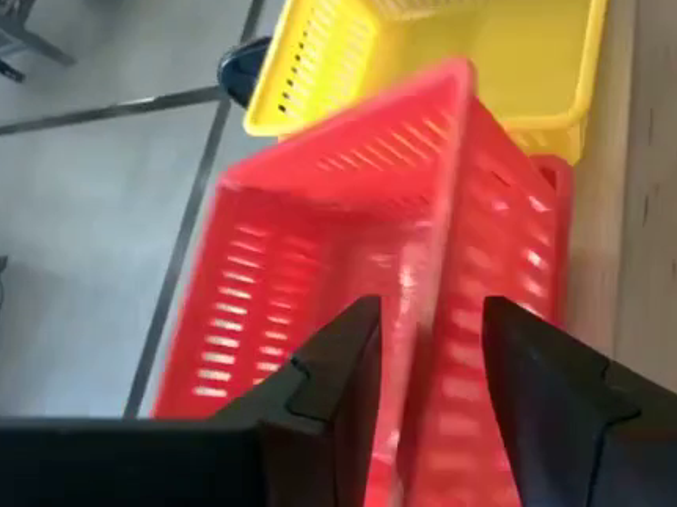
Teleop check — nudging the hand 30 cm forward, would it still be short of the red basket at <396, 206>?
no
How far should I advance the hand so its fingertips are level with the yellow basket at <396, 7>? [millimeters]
275
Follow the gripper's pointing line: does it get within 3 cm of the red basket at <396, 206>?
yes
